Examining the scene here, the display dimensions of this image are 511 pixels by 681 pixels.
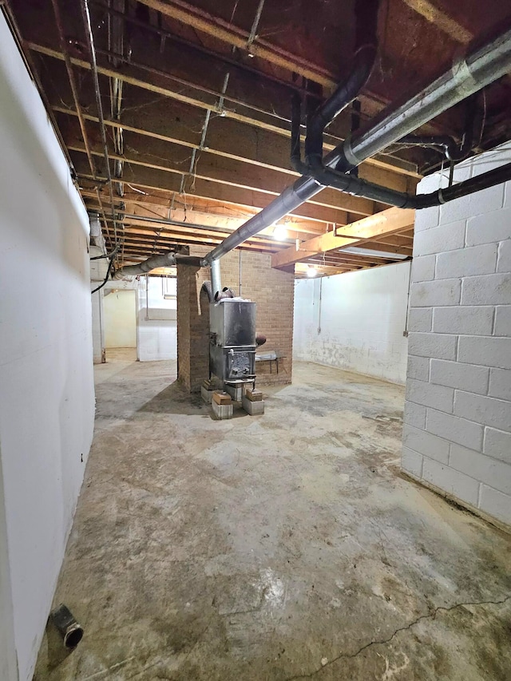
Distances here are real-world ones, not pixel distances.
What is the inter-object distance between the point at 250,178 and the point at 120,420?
3120 mm

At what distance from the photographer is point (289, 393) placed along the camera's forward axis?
4727 mm

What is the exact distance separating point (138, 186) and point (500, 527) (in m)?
3.95

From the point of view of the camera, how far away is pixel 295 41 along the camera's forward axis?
120 cm

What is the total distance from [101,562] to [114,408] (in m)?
2.70

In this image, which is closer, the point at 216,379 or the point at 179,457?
the point at 179,457

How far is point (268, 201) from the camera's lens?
297cm

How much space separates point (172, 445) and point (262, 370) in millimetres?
2654

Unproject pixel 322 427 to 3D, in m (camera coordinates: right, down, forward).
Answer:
(0.81, 1.05, 3.28)

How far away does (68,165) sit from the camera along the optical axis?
2000 millimetres

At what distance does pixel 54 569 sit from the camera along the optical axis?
4.21 ft

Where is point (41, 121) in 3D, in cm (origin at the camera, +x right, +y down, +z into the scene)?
(-106, -109, 135)

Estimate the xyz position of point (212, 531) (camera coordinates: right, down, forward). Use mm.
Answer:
(-262, 1170, 1662)

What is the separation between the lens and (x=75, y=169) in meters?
2.18

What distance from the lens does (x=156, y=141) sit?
6.78 feet

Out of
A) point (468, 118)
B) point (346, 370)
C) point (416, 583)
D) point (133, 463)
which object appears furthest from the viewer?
point (346, 370)

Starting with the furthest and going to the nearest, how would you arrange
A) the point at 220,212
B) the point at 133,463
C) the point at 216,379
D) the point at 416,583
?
the point at 216,379, the point at 220,212, the point at 133,463, the point at 416,583

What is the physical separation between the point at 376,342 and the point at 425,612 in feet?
17.6

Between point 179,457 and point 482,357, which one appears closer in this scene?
point 482,357

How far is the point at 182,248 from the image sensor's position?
4633mm

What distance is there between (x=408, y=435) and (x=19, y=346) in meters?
2.60

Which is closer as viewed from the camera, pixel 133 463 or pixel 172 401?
pixel 133 463

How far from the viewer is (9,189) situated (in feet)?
3.06
